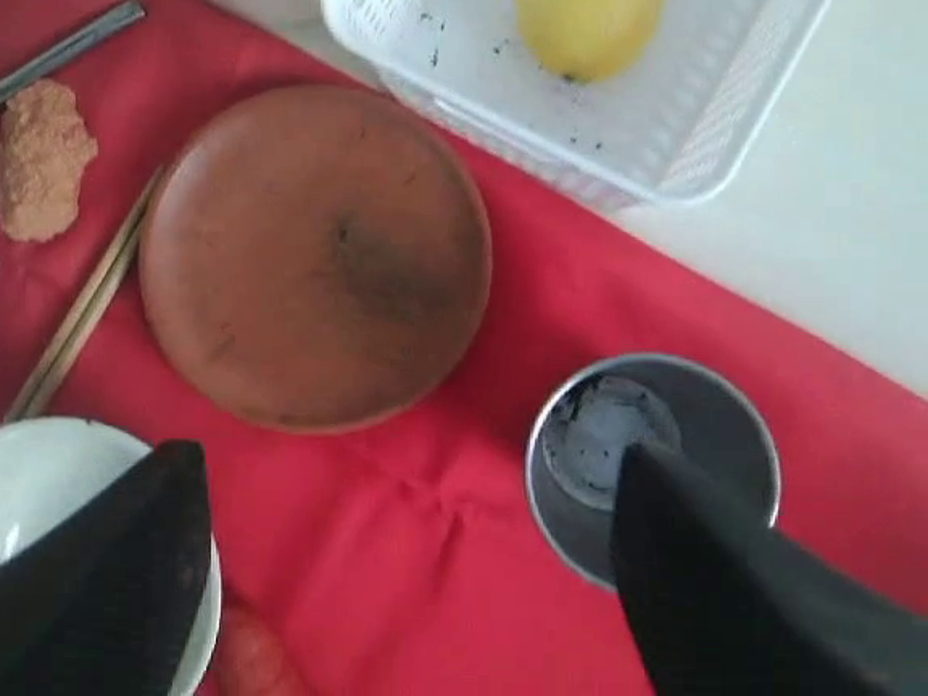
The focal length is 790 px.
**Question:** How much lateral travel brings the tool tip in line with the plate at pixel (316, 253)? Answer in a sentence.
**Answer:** The left/right displacement of the plate at pixel (316, 253) relative to the tool tip is 4 cm to the left.

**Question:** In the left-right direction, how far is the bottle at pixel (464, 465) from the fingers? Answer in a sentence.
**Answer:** There isn't a bottle in this view.

